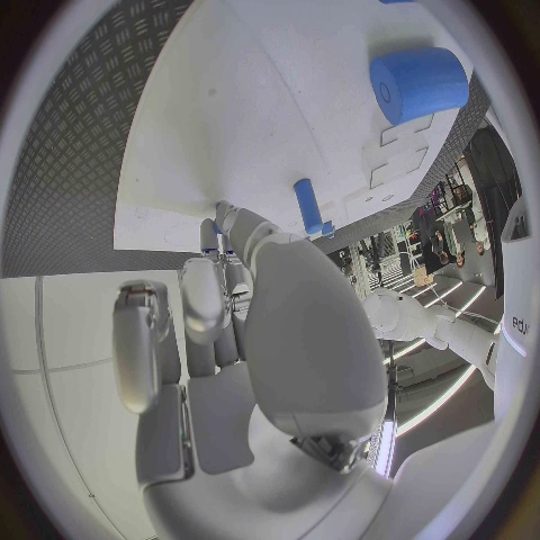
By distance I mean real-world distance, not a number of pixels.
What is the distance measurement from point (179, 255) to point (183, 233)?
3.57 inches

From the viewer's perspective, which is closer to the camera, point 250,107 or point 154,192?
point 250,107

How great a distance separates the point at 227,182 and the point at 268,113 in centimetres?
5.7

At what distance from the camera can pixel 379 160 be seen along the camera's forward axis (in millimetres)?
100

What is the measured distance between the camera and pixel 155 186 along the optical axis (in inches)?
3.61

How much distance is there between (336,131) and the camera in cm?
8.9

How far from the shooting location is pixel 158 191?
0.098m

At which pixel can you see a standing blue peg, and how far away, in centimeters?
[307,206], 12.0 centimeters

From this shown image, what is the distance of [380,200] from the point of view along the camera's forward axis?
21.2 cm

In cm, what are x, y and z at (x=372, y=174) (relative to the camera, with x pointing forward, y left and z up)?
(11.5, -10.7, 7.5)

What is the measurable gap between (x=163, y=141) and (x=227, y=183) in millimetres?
59

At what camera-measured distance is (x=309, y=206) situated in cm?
11.9

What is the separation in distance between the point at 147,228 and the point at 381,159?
0.810ft

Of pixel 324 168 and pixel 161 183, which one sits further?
pixel 324 168

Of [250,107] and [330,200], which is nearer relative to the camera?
[250,107]

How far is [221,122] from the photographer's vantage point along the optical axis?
6.8 cm

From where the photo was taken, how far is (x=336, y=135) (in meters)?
0.093

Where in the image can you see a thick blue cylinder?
[417,82]

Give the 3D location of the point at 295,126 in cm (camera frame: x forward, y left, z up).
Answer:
(8.2, -2.1, 7.6)
